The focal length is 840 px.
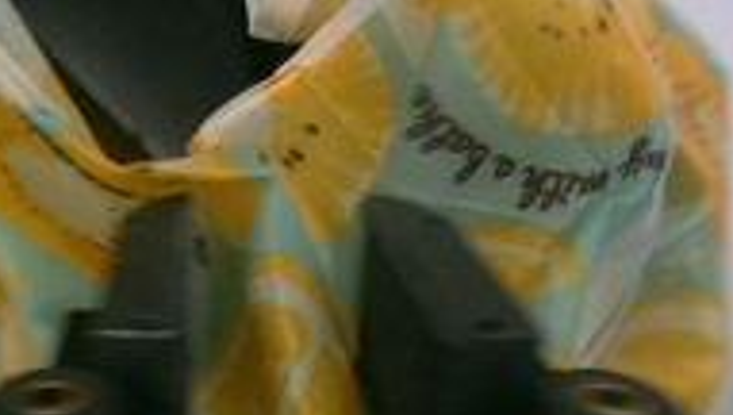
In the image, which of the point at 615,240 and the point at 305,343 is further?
the point at 615,240

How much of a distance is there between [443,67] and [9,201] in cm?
7.0

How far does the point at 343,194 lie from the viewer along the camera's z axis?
112mm

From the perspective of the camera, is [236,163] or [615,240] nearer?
[236,163]

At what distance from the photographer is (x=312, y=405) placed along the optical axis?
9.1 centimetres

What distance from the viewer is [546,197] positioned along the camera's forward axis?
12.7cm

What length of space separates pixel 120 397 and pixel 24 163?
2.79 inches

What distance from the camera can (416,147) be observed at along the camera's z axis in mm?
124

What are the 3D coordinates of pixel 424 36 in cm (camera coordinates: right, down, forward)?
(0.7, -2.4, 12.0)

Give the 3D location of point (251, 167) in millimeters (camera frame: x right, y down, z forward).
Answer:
(-15, -5, 104)

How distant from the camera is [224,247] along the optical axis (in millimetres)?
104

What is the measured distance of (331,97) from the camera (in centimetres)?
11.4

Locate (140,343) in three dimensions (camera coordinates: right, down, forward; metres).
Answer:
(-0.020, 0.012, 0.072)

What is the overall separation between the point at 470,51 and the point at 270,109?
0.030m

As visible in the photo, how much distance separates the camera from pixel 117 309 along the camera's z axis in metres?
0.076

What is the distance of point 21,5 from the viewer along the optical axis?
0.503 ft

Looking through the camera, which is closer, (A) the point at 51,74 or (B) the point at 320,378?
(B) the point at 320,378

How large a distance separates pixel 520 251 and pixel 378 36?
0.124 ft

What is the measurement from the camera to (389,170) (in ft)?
0.402

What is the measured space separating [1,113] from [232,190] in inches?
1.99

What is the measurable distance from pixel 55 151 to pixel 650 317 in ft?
0.352
